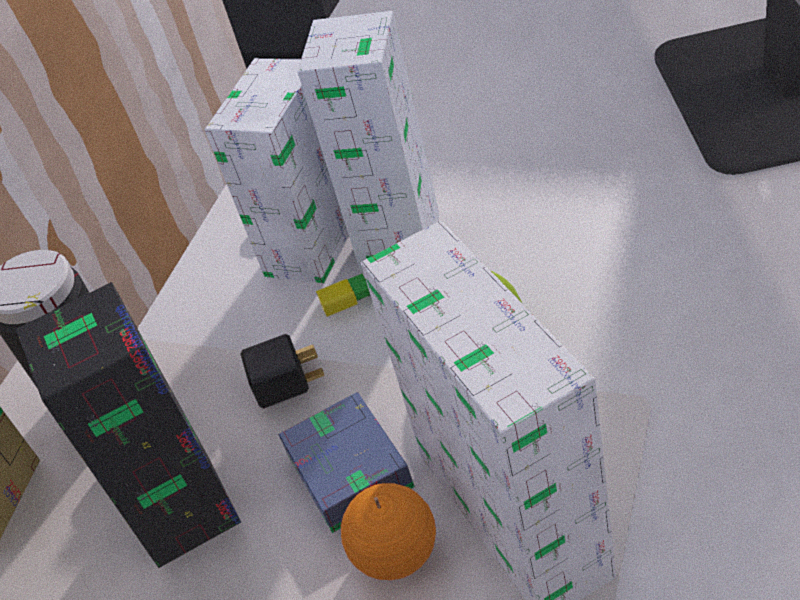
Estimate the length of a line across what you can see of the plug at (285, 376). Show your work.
Real size ≈ 5.0 cm
Opposite edges: (271, 339), (293, 397)
Apparent size = √((293 - 271)² + (397 - 339)²) = 62 px
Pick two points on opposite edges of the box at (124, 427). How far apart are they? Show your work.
Real size ≈ 6.9 cm
Opposite edges: (79, 453), (176, 399)
Apparent size = √((176 - 79)² + (453 - 399)²) = 111 px
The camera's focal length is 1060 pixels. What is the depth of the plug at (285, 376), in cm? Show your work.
Distance from the camera = focal length × real size / apparent size = 1060 × 5.0 / 62 = 85.5 cm
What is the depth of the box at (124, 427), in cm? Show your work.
Distance from the camera = focal length × real size / apparent size = 1060 × 6.9 / 111 = 65.9 cm
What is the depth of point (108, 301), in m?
0.686
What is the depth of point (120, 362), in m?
0.647
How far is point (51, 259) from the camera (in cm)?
81.8
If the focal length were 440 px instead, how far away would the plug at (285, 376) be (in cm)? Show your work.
Distance from the camera = focal length × real size / apparent size = 440 × 5.0 / 62 = 35.5 cm
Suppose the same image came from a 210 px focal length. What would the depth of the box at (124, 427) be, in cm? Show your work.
Distance from the camera = focal length × real size / apparent size = 210 × 6.9 / 111 = 13.1 cm
